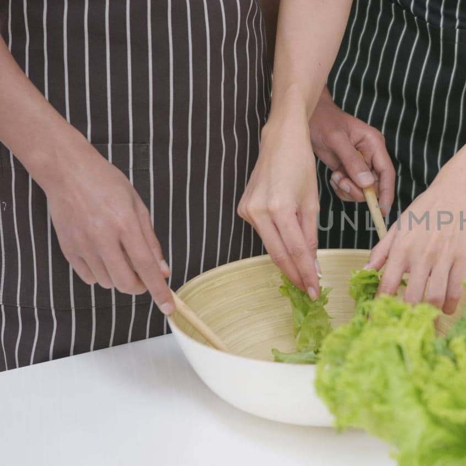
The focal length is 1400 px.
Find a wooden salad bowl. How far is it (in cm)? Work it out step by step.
Pixel: (264, 331)
Endpoints: (189, 363), (465, 294)
Size in pixels = √((465 - 189)² + (363 - 294)²) = 284 px
Actual size ≈ 26.0 cm
Distance = focal length · actual size / size in pixels = 1400 · 26.0 / 284 = 128.2 cm
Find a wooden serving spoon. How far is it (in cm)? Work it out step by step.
Pixel: (198, 323)
Endpoints: (171, 291), (227, 352)
Size in pixels = √((227 - 171)² + (352 - 291)²) = 83 px
Actual size ≈ 7.0 cm
Distance = focal length · actual size / size in pixels = 1400 · 7.0 / 83 = 118.1 cm
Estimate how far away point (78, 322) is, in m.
1.424
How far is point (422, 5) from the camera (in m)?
1.608
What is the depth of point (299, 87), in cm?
141.0
